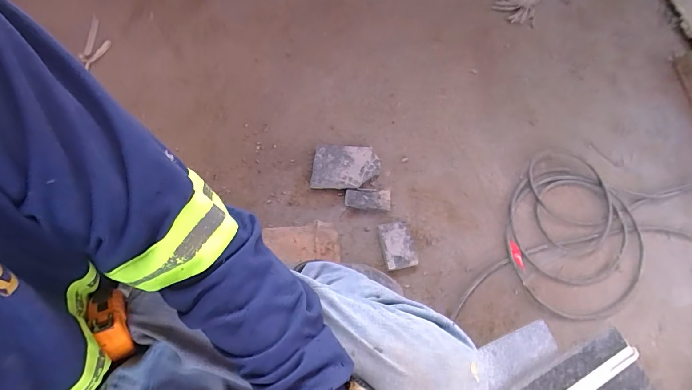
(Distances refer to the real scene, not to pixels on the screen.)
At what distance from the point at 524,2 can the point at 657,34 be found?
1.396ft

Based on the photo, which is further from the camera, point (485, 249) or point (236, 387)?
point (485, 249)

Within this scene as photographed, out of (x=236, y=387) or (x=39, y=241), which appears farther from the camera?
(x=236, y=387)

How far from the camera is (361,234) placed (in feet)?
2.88

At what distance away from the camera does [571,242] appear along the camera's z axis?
92.6 centimetres

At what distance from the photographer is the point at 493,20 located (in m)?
1.10

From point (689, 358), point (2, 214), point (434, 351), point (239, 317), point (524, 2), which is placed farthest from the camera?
point (524, 2)

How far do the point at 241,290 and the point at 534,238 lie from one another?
85.7cm

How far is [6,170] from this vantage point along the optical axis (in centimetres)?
17.0

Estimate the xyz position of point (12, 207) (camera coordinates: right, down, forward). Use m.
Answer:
(-0.183, 0.007, 0.181)

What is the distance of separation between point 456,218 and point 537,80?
1.670ft

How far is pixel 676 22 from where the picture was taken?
1169 millimetres

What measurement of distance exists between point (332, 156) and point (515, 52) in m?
0.66

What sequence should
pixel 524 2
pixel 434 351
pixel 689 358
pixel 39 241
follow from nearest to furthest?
pixel 39 241 → pixel 434 351 → pixel 689 358 → pixel 524 2

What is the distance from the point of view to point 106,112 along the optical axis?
8.25 inches

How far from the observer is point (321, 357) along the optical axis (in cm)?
28.2

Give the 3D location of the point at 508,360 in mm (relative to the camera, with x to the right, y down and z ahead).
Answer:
(291, 297, 623)

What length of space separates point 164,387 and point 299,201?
57.5cm

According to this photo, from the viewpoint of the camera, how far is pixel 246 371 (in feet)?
0.91

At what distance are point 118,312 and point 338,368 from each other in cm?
20.3

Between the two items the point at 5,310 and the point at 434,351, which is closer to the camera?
the point at 5,310

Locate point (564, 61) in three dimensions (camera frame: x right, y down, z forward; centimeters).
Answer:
(66.8, -40.9, 109.7)

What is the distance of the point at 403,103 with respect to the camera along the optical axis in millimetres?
968
